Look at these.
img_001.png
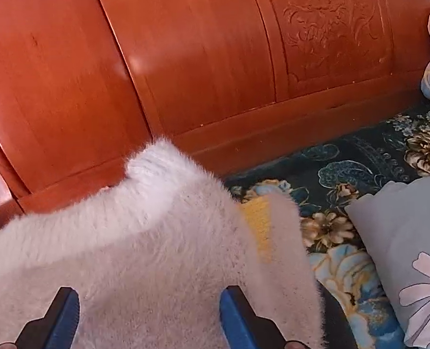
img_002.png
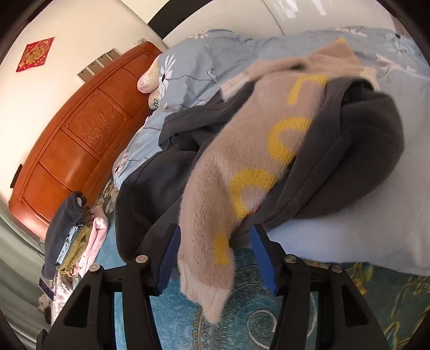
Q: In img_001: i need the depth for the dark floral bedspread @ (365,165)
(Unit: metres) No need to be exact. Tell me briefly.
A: It's 0.55 meters away.
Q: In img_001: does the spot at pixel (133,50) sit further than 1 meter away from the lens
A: no
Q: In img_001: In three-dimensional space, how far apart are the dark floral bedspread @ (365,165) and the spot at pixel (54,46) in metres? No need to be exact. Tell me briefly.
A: ~0.61 meters
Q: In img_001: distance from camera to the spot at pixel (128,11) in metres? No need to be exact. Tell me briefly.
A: Estimated at 0.42 meters.
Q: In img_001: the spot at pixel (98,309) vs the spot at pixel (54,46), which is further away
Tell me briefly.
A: The spot at pixel (54,46), by depth.
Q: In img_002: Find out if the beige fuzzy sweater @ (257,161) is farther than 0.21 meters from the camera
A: no
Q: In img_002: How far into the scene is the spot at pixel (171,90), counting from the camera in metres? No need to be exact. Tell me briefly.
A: That's 0.63 meters.
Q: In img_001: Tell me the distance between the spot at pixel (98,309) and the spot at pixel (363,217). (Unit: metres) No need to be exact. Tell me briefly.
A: Best guess: 0.37 meters.
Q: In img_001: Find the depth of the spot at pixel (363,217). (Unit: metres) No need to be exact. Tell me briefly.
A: That's 0.38 meters.
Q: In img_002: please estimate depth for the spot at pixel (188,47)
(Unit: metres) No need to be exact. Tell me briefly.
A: Roughly 0.58 meters.
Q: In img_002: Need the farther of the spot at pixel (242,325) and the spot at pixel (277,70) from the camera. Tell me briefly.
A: That would be the spot at pixel (277,70).
